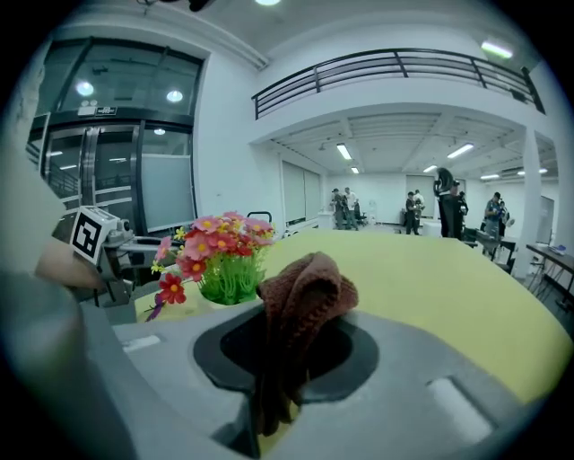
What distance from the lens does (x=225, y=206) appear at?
2.478 metres

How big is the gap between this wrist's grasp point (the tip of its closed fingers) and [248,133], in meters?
3.534

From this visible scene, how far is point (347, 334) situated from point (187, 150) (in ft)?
10.482

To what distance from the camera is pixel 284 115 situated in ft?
6.870

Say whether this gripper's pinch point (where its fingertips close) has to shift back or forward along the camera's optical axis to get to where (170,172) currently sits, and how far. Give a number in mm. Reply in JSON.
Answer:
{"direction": "forward", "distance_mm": 1706}

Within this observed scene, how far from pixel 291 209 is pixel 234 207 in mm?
2417

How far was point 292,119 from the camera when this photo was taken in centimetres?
204.3

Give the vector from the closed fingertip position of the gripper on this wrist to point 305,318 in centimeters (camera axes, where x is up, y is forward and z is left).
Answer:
(-0.3, -2.8, -1.8)

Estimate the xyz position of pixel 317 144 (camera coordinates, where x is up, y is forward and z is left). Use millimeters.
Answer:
(2526, 3466, -841)

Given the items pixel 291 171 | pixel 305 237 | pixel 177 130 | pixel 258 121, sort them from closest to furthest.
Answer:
pixel 305 237
pixel 177 130
pixel 258 121
pixel 291 171

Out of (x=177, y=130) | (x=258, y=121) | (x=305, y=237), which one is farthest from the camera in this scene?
(x=258, y=121)

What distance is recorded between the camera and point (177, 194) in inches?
77.60

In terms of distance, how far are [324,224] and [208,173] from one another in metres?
3.985

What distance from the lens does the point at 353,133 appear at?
2.645 m

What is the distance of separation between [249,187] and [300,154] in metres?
2.577

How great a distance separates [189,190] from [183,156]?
63.9cm

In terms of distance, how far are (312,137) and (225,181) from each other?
2.411m

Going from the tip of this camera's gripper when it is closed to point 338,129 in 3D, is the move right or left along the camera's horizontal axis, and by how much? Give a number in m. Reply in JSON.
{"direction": "right", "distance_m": 1.150}

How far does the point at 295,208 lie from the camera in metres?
4.896

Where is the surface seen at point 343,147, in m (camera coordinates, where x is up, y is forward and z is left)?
(2.027, 2.832, -1.330)

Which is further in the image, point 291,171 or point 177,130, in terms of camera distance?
point 291,171

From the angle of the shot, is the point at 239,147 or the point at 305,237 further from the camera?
the point at 239,147

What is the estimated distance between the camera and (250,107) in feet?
8.217

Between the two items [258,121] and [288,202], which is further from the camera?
[288,202]

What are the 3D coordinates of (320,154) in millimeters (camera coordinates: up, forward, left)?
(2718, 4292, -1114)

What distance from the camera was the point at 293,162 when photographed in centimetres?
423.6

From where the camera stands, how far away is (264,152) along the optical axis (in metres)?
3.133
